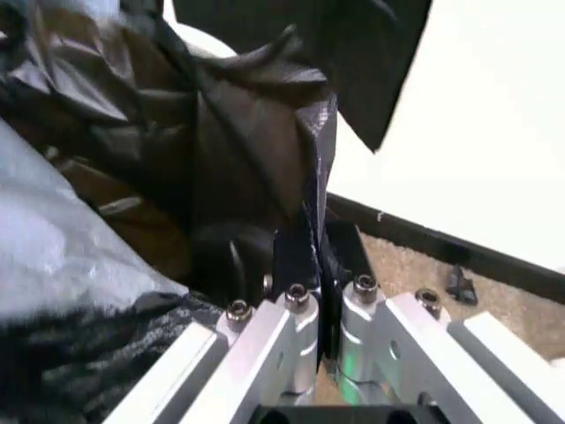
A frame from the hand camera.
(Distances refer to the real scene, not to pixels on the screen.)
<question>Point x=323, y=62 to point x=546, y=200, how far?</question>
<answer>Approx. 34.9 cm</answer>
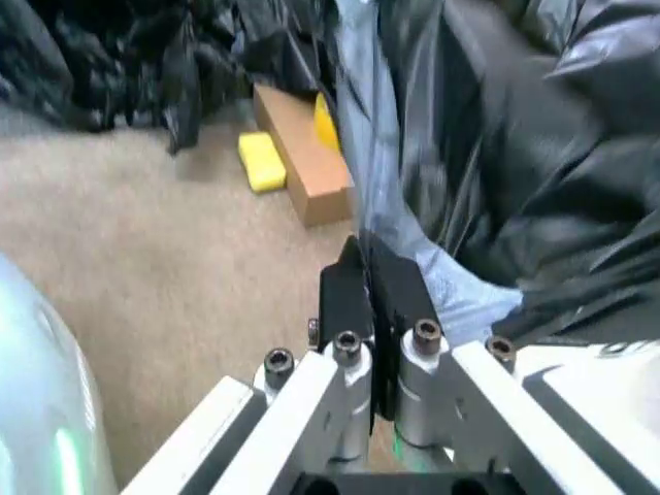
<question>The yellow sponge at x=262, y=164 to point x=217, y=120, how far?</question>
<answer>Approx. 16.3 cm</answer>
